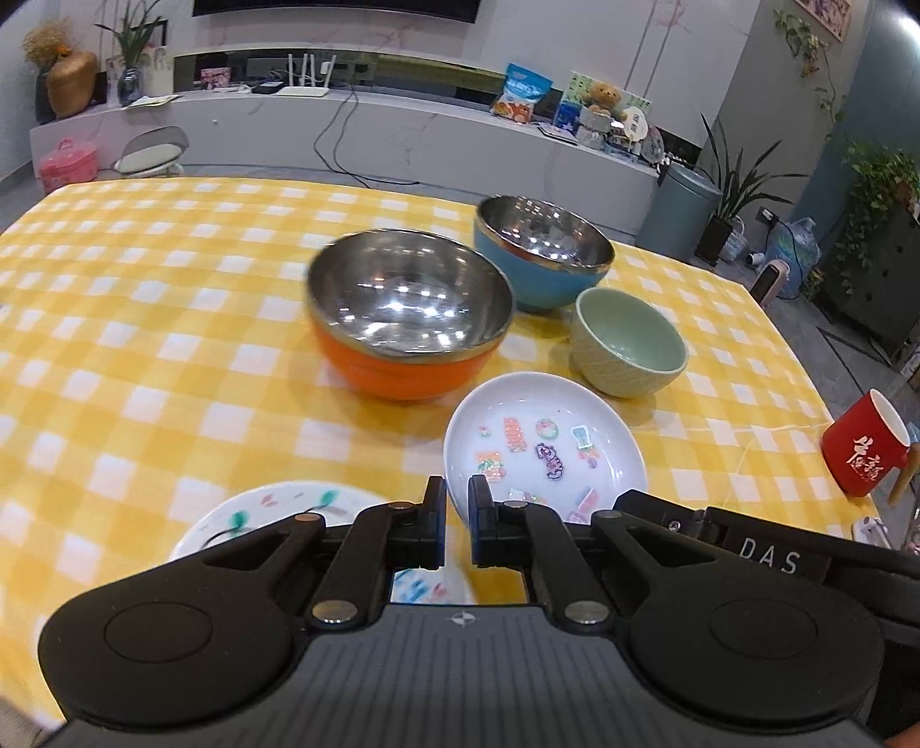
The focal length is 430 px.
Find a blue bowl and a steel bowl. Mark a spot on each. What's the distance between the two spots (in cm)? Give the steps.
Blue bowl: at (544, 260), depth ≈ 30.2 cm
Steel bowl: at (410, 312), depth ≈ 27.6 cm
Offset in the image plane ≈ 10.4 cm
Depth offset = 30.2 - 27.6 = 2.6 cm
Total distance = √(offset in the image plane² + depth offset²) = √(10.4² + 2.6²) = 10.7 cm
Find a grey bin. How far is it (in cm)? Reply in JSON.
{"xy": [685, 201], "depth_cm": 134.3}
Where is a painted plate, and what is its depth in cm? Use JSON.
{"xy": [541, 437], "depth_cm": 19.1}
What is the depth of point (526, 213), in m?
0.38
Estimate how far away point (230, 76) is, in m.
1.29
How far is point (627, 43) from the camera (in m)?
1.25
